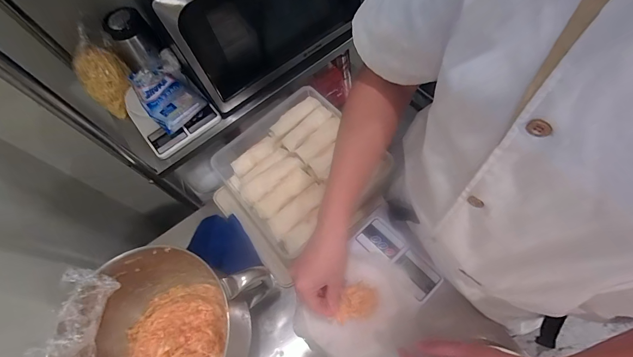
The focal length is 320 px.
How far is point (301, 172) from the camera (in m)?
0.573
